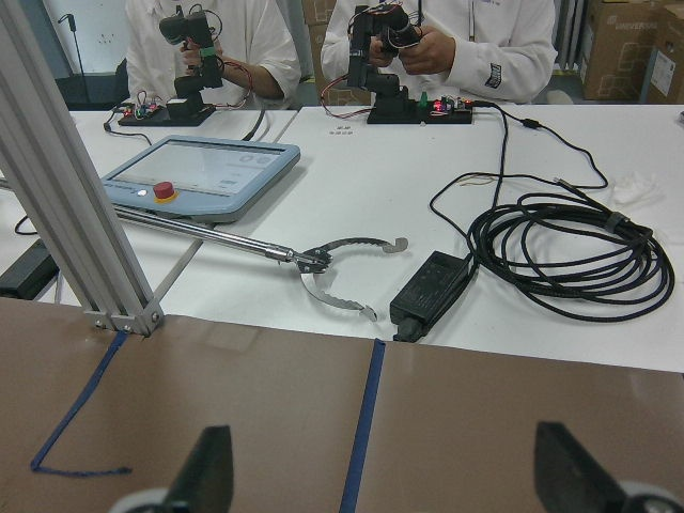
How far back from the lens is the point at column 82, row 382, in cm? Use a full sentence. Along the camera's viewing axis, the point at column 82, row 382 is 43.1cm out.
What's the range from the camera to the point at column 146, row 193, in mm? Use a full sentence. The estimated depth of the point at column 146, row 193 from the camera is 767mm.
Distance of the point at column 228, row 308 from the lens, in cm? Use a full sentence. The z-distance from the camera to the point at column 228, row 308 is 59.8cm.
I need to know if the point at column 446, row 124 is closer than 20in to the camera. No.
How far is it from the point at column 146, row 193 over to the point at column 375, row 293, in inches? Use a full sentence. The real-world distance between the point at column 146, row 193 and the point at column 375, row 293 is approximately 16.1in.
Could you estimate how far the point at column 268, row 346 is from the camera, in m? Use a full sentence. The range from the camera to the point at column 268, row 346 is 0.441m.
